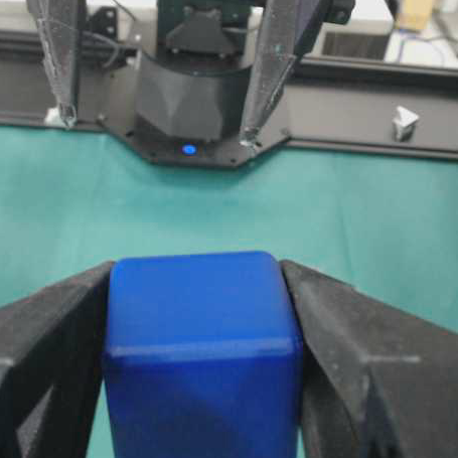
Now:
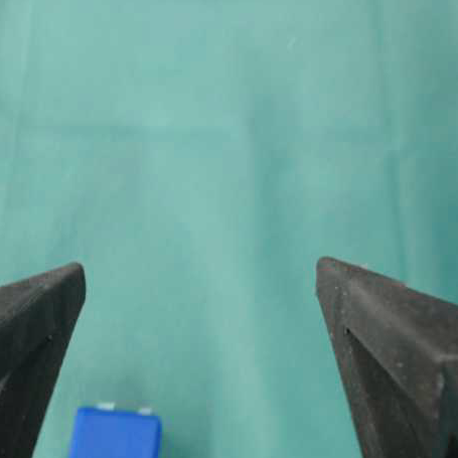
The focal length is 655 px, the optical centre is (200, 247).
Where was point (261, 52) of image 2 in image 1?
[244, 243]
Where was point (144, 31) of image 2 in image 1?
[153, 228]
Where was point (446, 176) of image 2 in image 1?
hidden
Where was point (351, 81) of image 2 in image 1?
[316, 263]
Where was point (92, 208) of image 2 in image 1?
hidden
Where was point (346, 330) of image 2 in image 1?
on the gripper
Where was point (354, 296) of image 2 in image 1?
on the gripper
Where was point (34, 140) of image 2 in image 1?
hidden
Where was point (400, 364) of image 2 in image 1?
on the gripper
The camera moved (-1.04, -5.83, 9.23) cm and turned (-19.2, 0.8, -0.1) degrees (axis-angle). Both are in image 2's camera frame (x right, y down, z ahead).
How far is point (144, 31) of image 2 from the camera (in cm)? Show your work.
Same point in image 1: (153, 228)
Lens distortion: small
With the camera's turn undone = (153, 228) rotated by (19.2, -0.8, 0.1) degrees = (140, -3)
Shift in y = -3 - 31 = -34 px
Pixels from centre = -3 - 247 = -250 px
Depth = (focal length * move down - pixels from centre * move ahead) / shift = (655 * (-5.83) - (-250) * 9.23) / (-34) = (-3818.65 - (-2307.5)) / (-34) = -1511.15 / (-34) = 44.4 cm
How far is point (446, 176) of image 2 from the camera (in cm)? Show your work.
Same point in image 1: hidden, so can't triangulate
Depth: about 42.6 cm
